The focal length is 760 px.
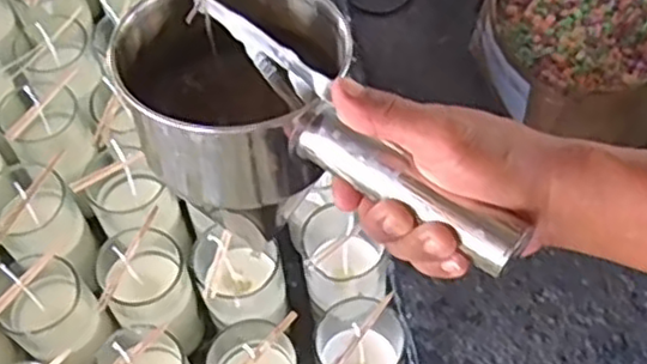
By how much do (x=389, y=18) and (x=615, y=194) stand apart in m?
1.46

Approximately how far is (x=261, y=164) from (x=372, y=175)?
89 millimetres

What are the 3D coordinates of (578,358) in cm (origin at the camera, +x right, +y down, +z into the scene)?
(46.1, 32.0, 134.7)

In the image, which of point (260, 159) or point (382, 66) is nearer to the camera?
point (260, 159)

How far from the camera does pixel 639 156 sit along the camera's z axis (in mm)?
355

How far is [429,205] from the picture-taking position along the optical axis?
1.223ft

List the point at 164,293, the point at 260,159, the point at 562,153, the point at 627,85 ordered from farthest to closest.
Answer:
1. the point at 627,85
2. the point at 164,293
3. the point at 260,159
4. the point at 562,153

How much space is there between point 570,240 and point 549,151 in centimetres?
5.0

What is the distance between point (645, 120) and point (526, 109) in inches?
8.66

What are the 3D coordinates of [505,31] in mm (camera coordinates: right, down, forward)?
(351, -289, 1488)

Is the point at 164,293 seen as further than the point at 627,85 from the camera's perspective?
No

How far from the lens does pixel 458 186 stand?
14.14 inches

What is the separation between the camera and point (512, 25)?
1.49 metres

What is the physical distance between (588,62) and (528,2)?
0.18 m

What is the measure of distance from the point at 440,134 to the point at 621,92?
1147mm

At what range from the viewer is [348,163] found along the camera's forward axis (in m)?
0.39

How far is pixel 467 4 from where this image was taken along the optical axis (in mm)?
1770

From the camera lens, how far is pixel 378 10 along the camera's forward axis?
1769 mm

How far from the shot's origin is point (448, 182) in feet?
1.18

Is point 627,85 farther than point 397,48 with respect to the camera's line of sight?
No

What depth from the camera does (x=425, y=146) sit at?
0.36m

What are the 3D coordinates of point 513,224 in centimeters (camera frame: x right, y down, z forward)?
(9.1, 2.0, 36.1)

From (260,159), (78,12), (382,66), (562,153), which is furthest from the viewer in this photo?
(382,66)
